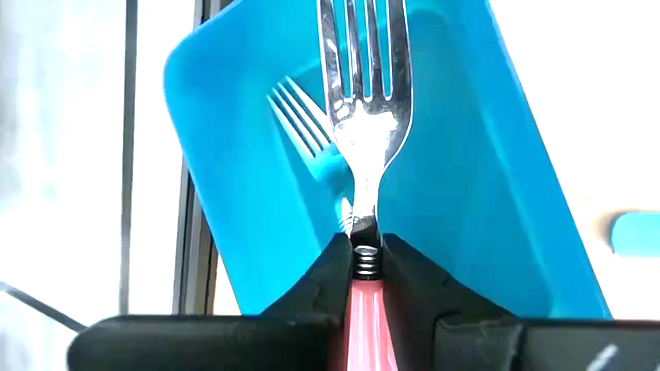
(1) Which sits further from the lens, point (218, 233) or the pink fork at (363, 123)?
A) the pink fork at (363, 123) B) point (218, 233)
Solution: B) point (218, 233)
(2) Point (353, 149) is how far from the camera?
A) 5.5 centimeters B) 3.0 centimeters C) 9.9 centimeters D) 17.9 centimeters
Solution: C) 9.9 centimeters
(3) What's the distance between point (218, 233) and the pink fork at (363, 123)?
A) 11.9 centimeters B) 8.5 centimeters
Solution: B) 8.5 centimeters
